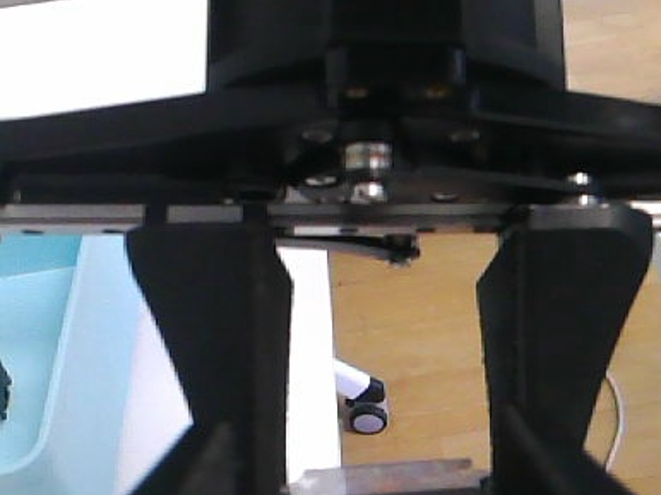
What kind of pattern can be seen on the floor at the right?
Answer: wood grain with plank lines
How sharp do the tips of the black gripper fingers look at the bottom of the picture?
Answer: blurry and out of focus
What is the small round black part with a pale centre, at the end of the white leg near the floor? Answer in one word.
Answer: caster
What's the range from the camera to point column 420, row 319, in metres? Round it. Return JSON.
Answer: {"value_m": 1.57}
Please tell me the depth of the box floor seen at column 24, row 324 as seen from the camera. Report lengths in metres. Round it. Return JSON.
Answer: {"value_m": 0.52}
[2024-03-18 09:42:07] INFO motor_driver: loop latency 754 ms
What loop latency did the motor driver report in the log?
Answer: 754 ms
